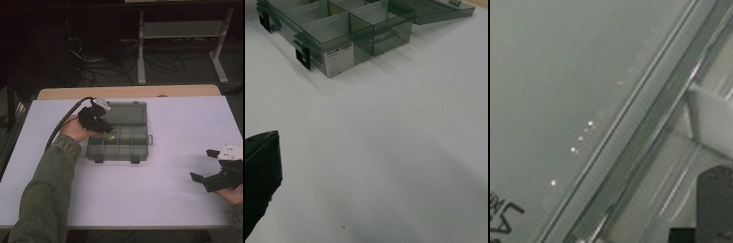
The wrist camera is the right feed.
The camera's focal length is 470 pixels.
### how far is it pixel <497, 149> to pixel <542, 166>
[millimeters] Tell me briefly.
distance from pixel <497, 149> to pixel <542, 166> is roughly 19 mm

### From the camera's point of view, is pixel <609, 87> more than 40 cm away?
Nope.

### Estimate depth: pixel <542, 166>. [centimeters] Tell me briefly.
In this image, the depth of pixel <542, 166> is roughly 17.4 cm.

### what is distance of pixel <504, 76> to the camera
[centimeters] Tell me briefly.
From where the picture was taken, pixel <504, 76> is about 19.4 cm away.

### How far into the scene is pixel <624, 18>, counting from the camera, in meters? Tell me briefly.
Relative to the camera, pixel <624, 18> sits at a depth of 0.194 m.

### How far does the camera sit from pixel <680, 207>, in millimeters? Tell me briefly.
The z-distance from the camera to pixel <680, 207> is 157 mm.

